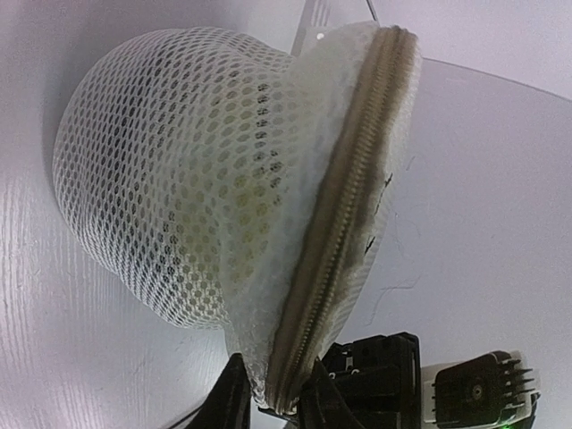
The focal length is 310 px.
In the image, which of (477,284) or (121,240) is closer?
(121,240)

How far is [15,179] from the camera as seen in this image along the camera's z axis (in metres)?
0.117

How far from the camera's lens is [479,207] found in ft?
2.161

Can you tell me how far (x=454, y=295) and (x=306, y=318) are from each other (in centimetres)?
79.0

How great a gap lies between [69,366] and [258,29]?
32.6cm

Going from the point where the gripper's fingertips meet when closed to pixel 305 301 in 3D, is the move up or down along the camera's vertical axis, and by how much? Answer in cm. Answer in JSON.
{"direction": "up", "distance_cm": 3.0}

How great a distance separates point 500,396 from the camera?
0.092m

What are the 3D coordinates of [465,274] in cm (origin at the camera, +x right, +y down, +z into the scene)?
(48.1, 16.8, 67.6)

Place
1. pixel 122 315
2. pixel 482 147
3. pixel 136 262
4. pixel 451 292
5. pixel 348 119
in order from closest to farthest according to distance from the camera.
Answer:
pixel 348 119 < pixel 136 262 < pixel 122 315 < pixel 482 147 < pixel 451 292

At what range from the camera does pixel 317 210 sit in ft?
0.228

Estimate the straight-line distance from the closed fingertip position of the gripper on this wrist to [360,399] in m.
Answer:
0.090

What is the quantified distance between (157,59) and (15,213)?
0.113m

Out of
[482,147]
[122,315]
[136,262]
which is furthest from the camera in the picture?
[482,147]

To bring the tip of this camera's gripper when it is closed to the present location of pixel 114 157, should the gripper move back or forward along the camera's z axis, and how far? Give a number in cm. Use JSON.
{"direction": "forward", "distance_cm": 1.9}

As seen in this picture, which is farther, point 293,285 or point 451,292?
point 451,292

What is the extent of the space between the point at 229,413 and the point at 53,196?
15.2cm

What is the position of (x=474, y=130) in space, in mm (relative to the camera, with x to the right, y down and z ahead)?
(501, -202, 656)

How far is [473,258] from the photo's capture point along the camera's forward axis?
66.7cm

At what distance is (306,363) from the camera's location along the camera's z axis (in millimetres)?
76

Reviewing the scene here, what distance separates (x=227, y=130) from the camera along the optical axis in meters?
0.088

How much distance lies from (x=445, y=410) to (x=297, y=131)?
15.7cm

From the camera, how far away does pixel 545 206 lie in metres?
0.572

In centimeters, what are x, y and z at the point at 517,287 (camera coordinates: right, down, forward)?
(62.2, 20.2, 60.8)

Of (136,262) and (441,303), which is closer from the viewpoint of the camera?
(136,262)

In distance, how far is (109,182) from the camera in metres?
0.113

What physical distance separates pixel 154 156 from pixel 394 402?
0.581ft

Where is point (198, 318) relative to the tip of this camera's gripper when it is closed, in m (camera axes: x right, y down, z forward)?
(-0.030, -0.011, 0.017)
